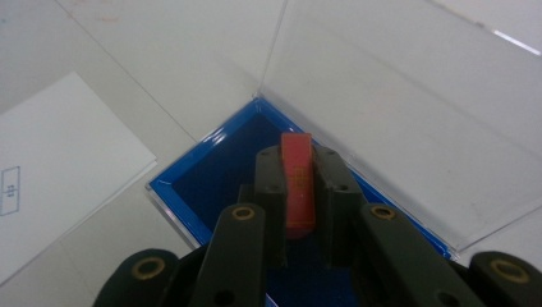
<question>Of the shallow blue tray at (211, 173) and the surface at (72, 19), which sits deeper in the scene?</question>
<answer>the surface at (72, 19)</answer>
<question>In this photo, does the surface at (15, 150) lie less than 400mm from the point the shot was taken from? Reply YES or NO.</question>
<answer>YES</answer>
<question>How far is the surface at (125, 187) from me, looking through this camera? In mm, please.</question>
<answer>163mm</answer>
